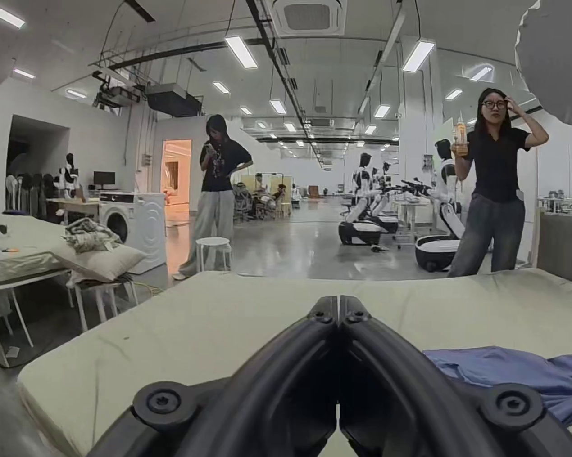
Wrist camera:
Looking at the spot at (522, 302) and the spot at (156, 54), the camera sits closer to the spot at (522, 302).
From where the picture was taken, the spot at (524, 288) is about 2.7 feet away.
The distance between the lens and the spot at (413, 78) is 17.9 feet.
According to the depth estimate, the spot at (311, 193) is 27.1 feet from the camera.
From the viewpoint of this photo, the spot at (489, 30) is 11.9 feet away.
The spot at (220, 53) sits 21.4 feet from the camera.
